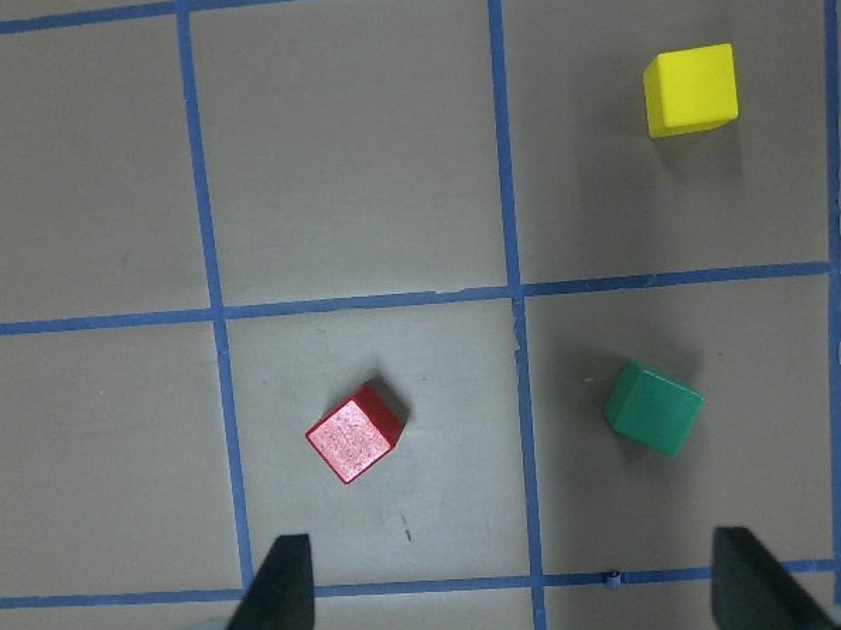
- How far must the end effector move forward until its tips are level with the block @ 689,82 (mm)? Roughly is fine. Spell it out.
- three hundred three millimetres
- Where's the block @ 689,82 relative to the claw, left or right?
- right
